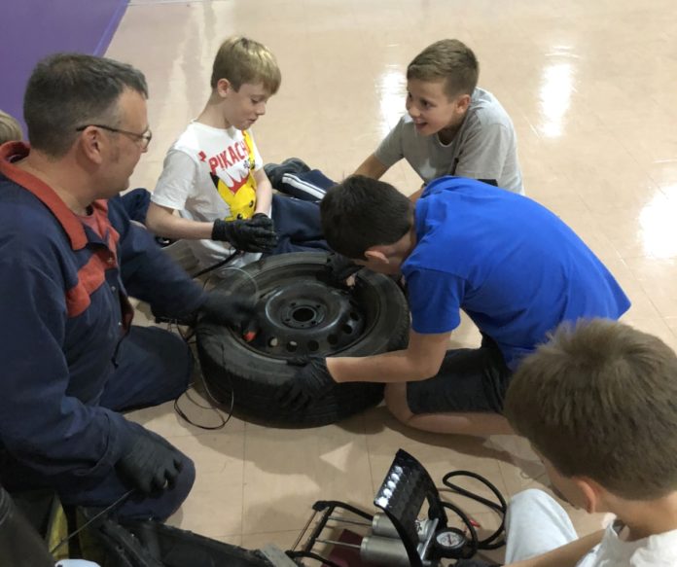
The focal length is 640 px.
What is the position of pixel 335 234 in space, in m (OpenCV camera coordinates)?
(-0.01, -0.13, 1.74)

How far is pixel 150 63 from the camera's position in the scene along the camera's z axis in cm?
471

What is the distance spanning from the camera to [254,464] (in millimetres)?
2098

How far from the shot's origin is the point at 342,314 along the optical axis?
235cm

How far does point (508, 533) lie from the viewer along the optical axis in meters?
1.61

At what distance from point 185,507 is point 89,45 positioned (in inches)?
149

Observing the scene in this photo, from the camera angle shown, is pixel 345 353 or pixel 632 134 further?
pixel 632 134

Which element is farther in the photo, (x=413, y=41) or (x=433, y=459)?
(x=413, y=41)

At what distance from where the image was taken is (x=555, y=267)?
1.75 meters

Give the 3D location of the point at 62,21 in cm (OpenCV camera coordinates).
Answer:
(-175, -166, 408)

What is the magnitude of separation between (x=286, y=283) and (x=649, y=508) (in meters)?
1.70

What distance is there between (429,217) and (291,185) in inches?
56.5

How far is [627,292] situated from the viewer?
2572mm

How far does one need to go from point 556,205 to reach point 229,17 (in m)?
3.56

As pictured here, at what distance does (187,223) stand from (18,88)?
5.55 feet

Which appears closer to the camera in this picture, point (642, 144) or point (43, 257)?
point (43, 257)

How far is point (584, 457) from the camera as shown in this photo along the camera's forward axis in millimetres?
1028

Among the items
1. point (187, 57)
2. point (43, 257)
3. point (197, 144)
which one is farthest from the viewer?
point (187, 57)

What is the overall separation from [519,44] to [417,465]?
154 inches

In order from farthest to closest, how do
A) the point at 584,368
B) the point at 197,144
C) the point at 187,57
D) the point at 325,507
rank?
the point at 187,57, the point at 197,144, the point at 325,507, the point at 584,368

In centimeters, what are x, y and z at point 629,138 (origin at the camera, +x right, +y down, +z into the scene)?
(162, -80, 356)

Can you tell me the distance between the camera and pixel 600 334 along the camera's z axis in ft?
3.47

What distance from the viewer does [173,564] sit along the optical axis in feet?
5.47
